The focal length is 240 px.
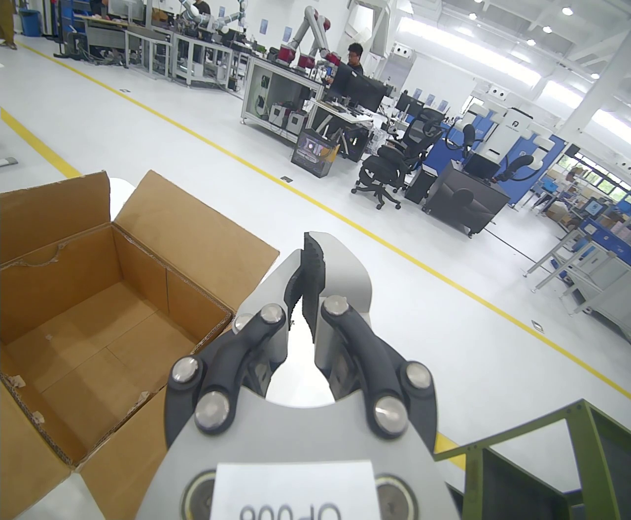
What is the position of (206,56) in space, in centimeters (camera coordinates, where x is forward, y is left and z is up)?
(432.2, 184.4, 377.2)

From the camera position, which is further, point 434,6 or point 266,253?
point 434,6

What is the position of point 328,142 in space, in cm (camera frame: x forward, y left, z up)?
(277.1, -29.0, 131.3)

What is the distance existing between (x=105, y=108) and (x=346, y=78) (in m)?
2.765

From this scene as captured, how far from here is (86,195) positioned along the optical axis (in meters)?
0.358

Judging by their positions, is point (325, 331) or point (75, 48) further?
point (75, 48)

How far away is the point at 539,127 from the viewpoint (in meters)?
2.707

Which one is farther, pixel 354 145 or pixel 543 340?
pixel 354 145

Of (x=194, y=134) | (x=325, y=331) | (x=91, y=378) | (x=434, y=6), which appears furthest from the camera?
(x=434, y=6)

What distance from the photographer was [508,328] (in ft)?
6.185

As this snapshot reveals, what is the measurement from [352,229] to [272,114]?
2.222 m

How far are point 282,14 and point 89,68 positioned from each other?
4.084 m

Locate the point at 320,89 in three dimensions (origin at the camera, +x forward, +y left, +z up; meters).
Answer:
(2.910, -0.210, 2.068)

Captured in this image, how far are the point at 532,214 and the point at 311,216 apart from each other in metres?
6.085

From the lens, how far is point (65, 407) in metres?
0.335

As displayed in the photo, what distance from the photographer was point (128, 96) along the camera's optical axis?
2990 millimetres

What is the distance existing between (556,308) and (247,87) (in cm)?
485.5

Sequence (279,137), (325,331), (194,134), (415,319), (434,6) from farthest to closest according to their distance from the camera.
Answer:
1. (434,6)
2. (279,137)
3. (194,134)
4. (415,319)
5. (325,331)

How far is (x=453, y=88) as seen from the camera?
4787mm

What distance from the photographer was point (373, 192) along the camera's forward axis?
3.068 m

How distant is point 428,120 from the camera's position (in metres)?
2.507

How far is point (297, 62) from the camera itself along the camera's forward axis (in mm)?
3499

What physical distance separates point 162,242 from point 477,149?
3.963 metres
